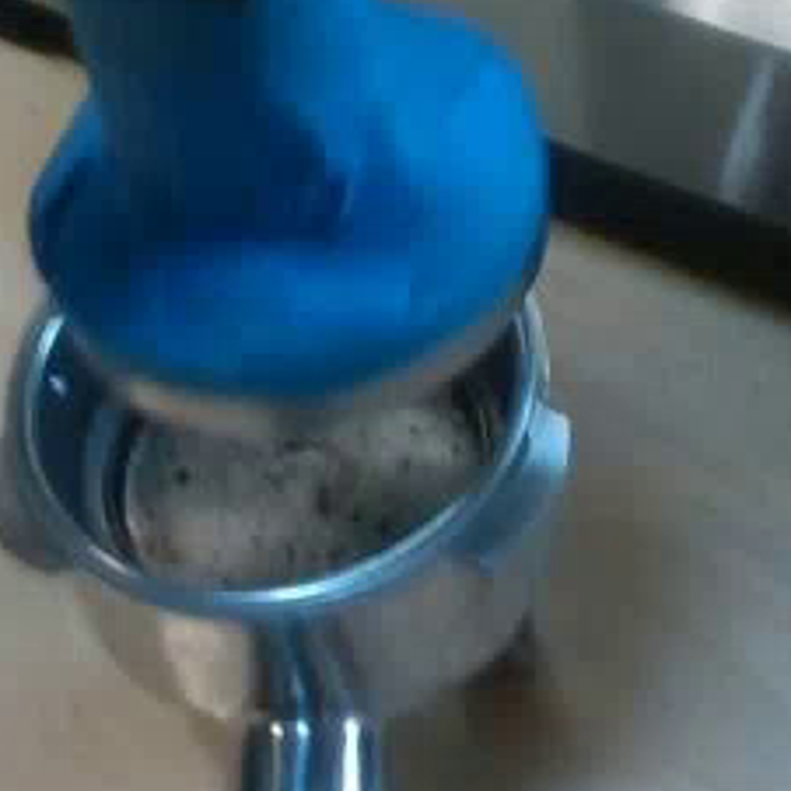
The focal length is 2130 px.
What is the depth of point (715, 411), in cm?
30.3
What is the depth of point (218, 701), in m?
0.233
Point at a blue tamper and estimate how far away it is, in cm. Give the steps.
Position in the image: (299, 183)
Edge pixels: (47, 282), (504, 53)
Apparent size = √((504 - 47)² + (282 - 53)²) = 511 px
True size ≈ 4.9 cm
Distance from the camera = focal length · true size / apparent size = 2130 · 4.9 / 511 = 20.4 cm
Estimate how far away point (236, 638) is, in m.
0.221
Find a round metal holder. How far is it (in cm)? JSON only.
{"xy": [281, 537], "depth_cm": 22.8}
